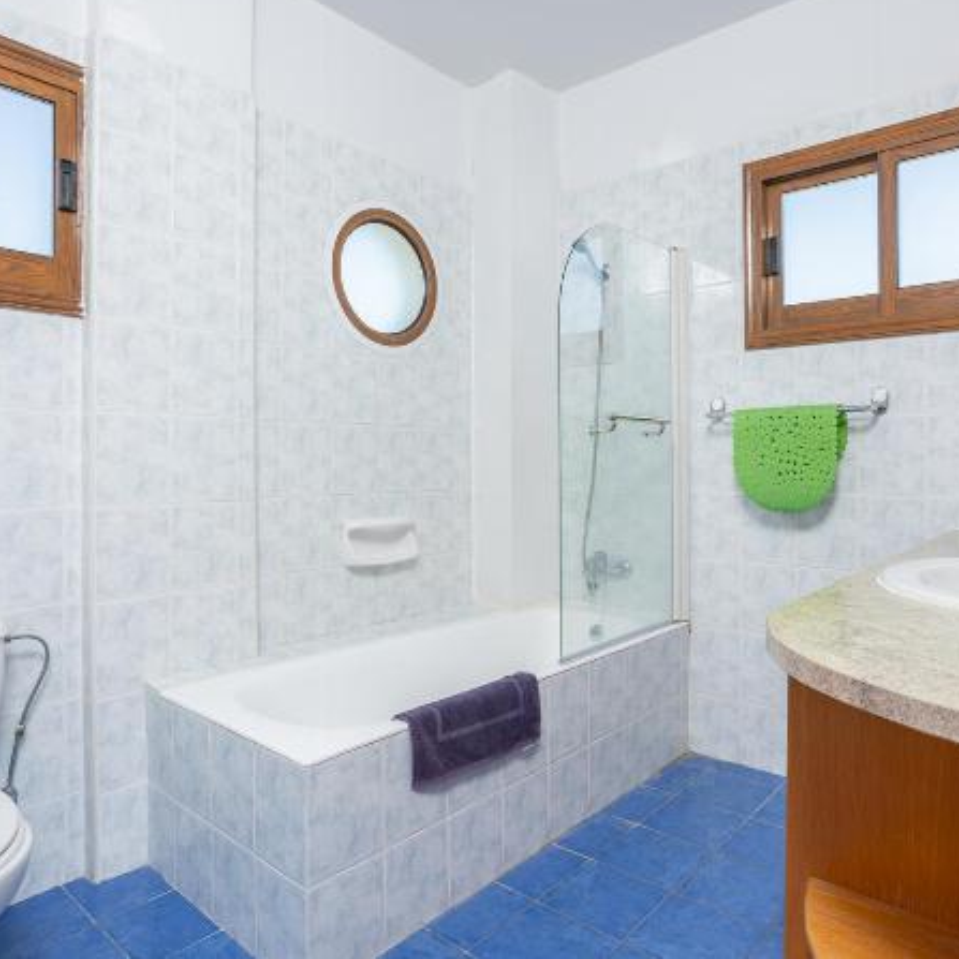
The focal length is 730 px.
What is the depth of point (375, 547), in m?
2.732
